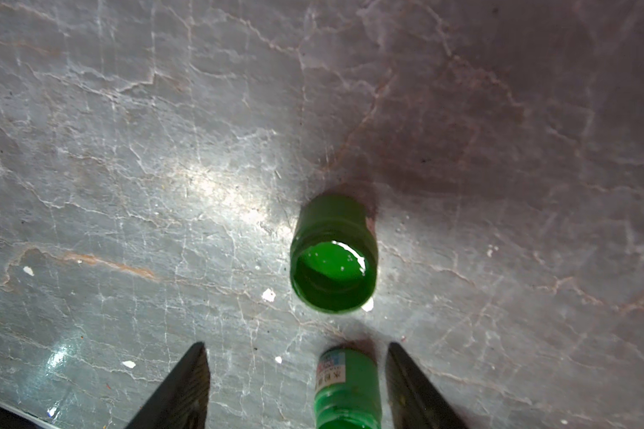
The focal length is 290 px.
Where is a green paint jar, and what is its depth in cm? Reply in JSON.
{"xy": [333, 250], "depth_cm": 10.0}
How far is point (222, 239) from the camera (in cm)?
13.9
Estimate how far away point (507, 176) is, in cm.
10.9
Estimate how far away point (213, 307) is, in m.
0.16
